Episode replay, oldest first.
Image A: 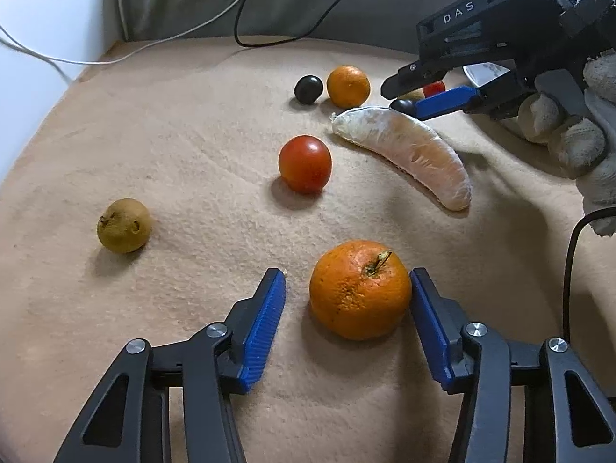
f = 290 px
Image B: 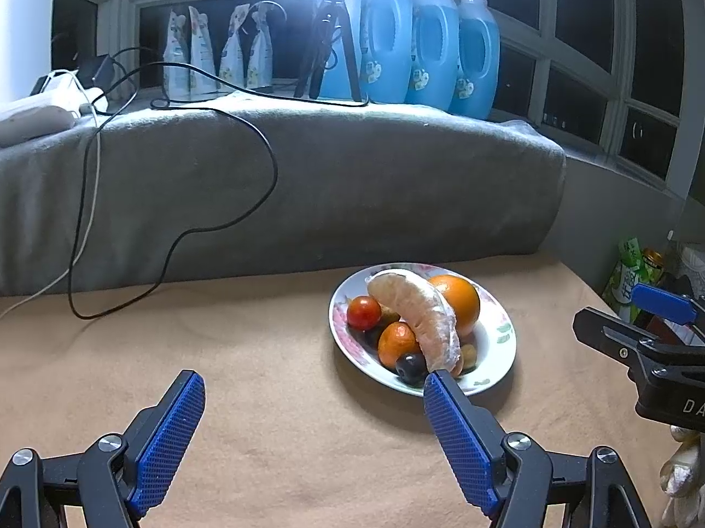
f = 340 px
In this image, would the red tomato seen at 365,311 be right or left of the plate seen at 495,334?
left

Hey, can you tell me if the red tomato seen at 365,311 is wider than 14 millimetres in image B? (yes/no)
yes

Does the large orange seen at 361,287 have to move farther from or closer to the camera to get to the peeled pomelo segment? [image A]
farther

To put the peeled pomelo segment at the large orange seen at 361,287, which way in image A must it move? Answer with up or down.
down

